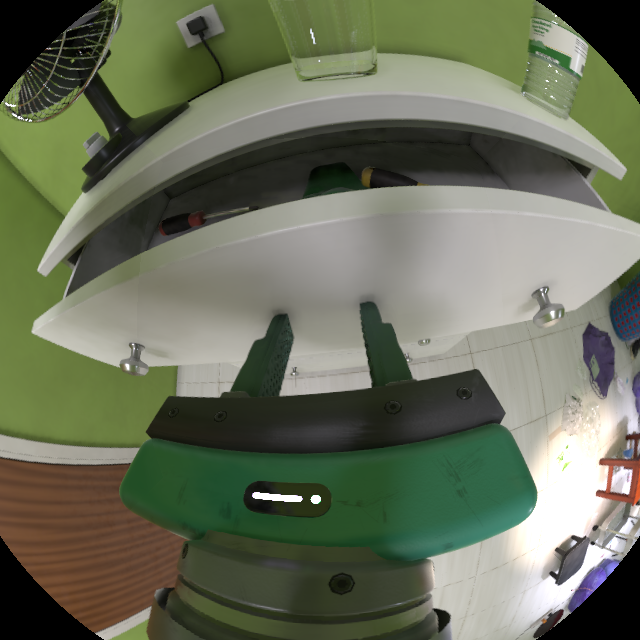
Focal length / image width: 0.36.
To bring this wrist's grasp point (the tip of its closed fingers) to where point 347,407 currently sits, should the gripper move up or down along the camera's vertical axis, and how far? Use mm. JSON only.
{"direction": "down", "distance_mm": 23}

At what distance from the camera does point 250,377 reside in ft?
0.32

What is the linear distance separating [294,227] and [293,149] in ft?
1.35

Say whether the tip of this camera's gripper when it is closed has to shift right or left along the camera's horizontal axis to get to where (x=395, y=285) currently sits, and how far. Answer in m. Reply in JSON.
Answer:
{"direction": "right", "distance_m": 0.040}

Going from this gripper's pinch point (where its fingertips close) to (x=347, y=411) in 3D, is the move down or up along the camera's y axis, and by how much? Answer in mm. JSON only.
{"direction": "down", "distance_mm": 23}

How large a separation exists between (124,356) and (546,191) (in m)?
0.64

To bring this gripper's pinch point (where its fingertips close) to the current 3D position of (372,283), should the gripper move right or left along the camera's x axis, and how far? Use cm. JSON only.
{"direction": "right", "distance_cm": 2.5}

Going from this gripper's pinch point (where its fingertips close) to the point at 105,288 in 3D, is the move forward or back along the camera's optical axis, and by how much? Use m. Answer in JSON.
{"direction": "back", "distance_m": 0.053}

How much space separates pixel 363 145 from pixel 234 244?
1.395ft

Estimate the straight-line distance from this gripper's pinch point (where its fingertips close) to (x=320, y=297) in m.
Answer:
0.02

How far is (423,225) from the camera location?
8.3 centimetres

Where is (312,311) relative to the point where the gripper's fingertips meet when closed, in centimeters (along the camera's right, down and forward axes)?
(-0.8, -0.6, 0.0)

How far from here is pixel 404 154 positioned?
0.33 meters

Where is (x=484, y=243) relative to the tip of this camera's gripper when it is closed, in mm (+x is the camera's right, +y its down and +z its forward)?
(78, -39, -62)

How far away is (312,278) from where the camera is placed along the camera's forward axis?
0.12 metres

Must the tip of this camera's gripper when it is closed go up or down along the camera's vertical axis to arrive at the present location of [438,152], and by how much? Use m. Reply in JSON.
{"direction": "up", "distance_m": 0.320}

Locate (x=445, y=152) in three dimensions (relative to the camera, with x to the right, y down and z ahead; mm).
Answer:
(242, -323, 321)

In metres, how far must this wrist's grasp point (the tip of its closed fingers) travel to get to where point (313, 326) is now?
0.03

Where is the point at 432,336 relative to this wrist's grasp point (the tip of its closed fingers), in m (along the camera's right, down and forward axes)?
(0.118, 0.017, 0.079)

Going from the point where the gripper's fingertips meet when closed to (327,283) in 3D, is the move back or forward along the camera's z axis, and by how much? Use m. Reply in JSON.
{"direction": "back", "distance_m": 0.031}
